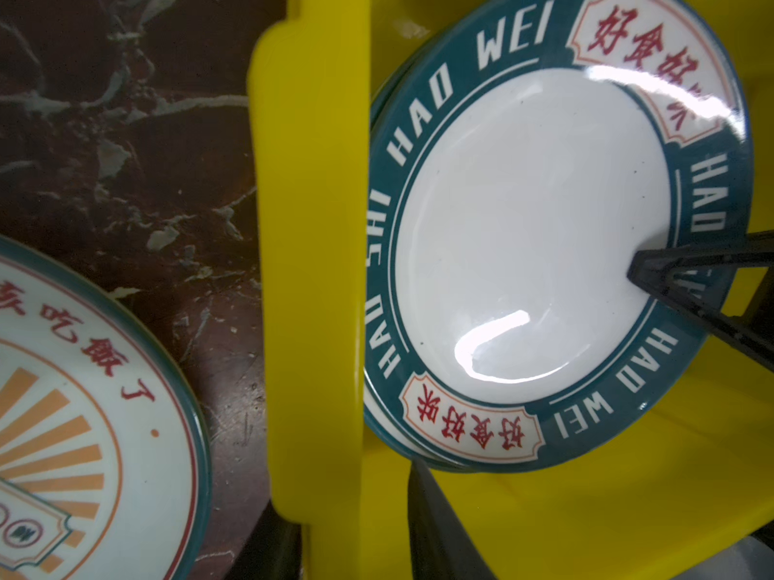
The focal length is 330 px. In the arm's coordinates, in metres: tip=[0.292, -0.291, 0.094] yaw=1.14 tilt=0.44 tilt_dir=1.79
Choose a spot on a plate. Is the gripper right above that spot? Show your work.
Plate: pixel (561, 152)
Spot straight below the gripper: (299, 363)
Error right in the picture ≈ 0.108 m
Error up in the picture ≈ 0.095 m
Picture right, in the arm's axes = (cos(yaw), sin(yaw)) = (cos(1.14), sin(1.14)) = (0.418, 0.909)
Picture up, in the arm's axes = (-sin(yaw), cos(yaw)) = (-0.909, 0.418)
Move = error right * picture right + error up * picture up = 0.108 * (0.418, 0.909) + 0.095 * (-0.909, 0.418) = (-0.041, 0.138) m
Target = tip + move = (0.292, -0.291) + (-0.041, 0.138) = (0.251, -0.153) m
Distance to move = sqrt((-0.041)^2 + 0.138^2) = 0.144 m
Lined up (within 0.02 m)? 0.144 >= 0.02, so no
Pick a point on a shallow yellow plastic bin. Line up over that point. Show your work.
Shallow yellow plastic bin: pixel (635, 510)
Spot straight below the gripper: (299, 363)
Error right in the picture ≈ 0.140 m
Error up in the picture ≈ -0.058 m
Picture right, in the arm's axes = (cos(yaw), sin(yaw)) = (cos(1.14), sin(1.14)) = (0.418, 0.909)
Picture up, in the arm's axes = (-sin(yaw), cos(yaw)) = (-0.909, 0.418)
Move = error right * picture right + error up * picture up = 0.140 * (0.418, 0.909) + (-0.058) * (-0.909, 0.418) = (0.111, 0.103) m
Target = tip + move = (0.292, -0.291) + (0.111, 0.103) = (0.403, -0.188) m
Distance to move = sqrt(0.111^2 + 0.103^2) = 0.151 m
Already lined up (within 0.02 m)? 0.151 >= 0.02, so no
